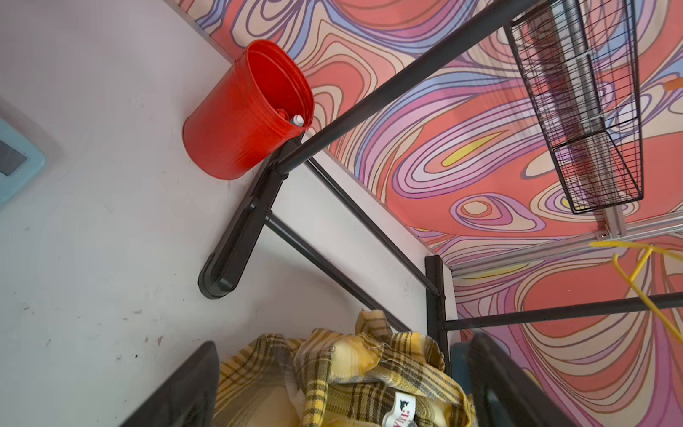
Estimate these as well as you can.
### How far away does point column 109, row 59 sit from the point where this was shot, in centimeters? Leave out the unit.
32.5

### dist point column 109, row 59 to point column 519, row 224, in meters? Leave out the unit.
0.960

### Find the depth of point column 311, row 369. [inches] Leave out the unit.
9.2

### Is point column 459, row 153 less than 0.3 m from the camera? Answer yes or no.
No

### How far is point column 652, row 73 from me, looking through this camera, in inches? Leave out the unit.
19.5

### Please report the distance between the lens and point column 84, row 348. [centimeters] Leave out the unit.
24.3

